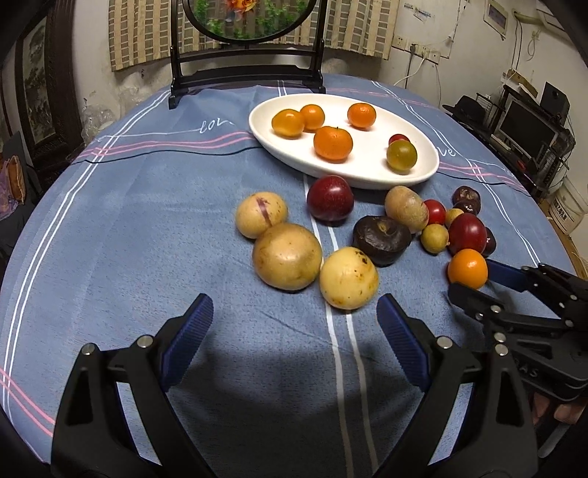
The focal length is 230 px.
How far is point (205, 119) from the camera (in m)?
0.303
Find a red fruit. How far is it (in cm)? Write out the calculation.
Pixel: (329, 199)
Edge pixels: (307, 198), (353, 198)
Span in the image = 353 - 307 = 46 px
Physical span ≈ 3.7 cm
Depth = focal length * physical span / span in the image = 230 * 3.7 / 46 = 18.5 cm
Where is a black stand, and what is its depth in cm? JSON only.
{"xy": [311, 77], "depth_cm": 45.9}
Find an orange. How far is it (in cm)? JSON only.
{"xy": [333, 143], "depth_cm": 22.5}
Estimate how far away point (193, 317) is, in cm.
8.7
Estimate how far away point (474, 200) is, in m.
0.212
